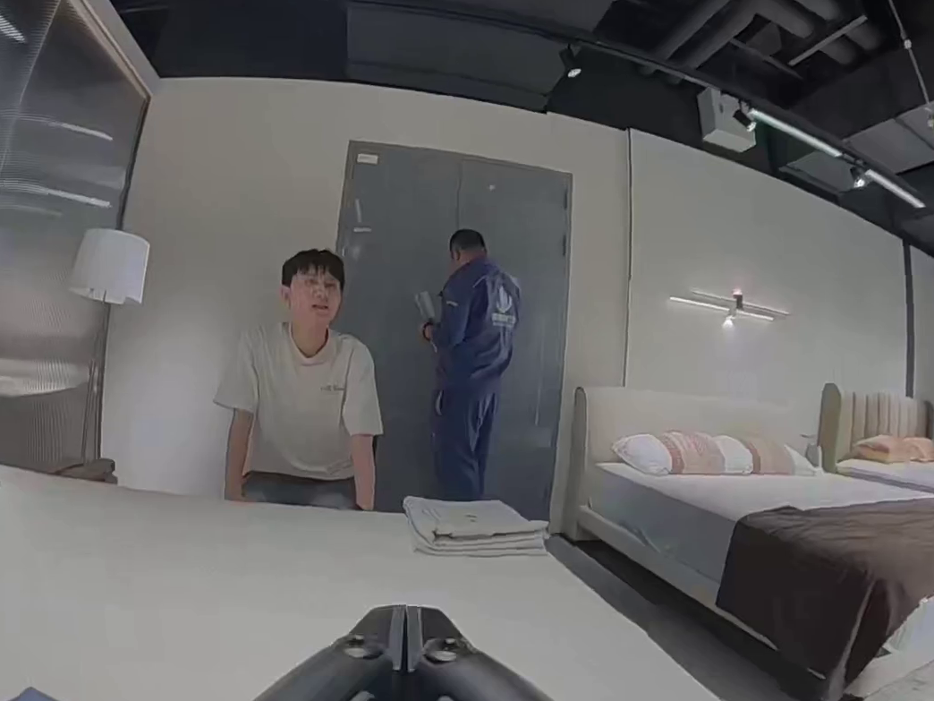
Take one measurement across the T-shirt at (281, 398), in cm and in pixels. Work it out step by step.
Real span ~ 49.6 cm
Opposite edges: (217, 390), (379, 411)
Span in the image = sqrt((379 - 217)**2 + (411 - 390)**2) = 163 px
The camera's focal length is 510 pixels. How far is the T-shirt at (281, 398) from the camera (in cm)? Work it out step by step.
Distance = focal length * real span / span in the image = 510 * 49.6 / 163 = 155.2 cm
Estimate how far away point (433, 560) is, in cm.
99.9
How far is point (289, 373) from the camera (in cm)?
148.9
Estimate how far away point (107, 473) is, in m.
1.76
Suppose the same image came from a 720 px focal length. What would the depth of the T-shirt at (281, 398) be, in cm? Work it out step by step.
Distance = focal length * real span / span in the image = 720 * 49.6 / 163 = 219.1 cm
